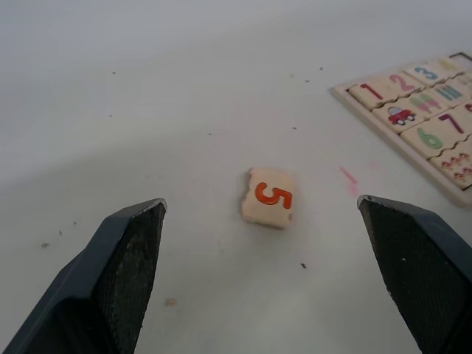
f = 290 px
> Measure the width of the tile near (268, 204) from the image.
2.6 centimetres
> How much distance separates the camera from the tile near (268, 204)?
16.1 centimetres
